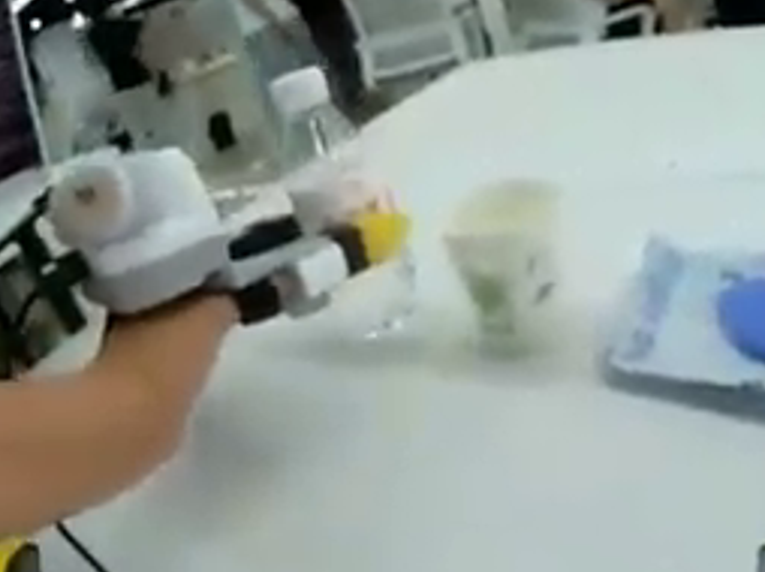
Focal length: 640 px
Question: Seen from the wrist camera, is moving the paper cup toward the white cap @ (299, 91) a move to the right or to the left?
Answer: left

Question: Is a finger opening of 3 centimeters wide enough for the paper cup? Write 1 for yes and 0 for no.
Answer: 0

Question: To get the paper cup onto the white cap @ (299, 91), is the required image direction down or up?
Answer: up

